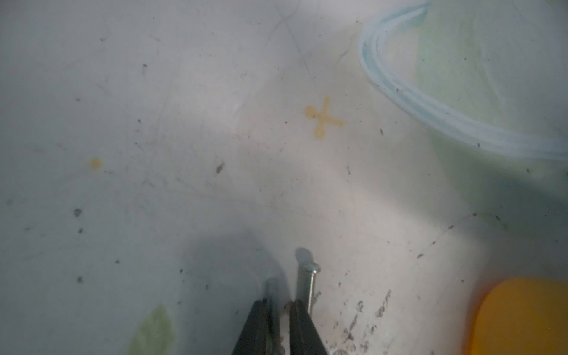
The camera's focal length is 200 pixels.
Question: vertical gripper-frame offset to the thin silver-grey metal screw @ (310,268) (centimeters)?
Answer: Up 0.7 cm

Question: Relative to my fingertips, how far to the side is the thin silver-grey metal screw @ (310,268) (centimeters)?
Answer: Right 1.7 cm

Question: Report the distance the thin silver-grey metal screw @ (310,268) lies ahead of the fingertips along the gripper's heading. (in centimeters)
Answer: 1.3 cm

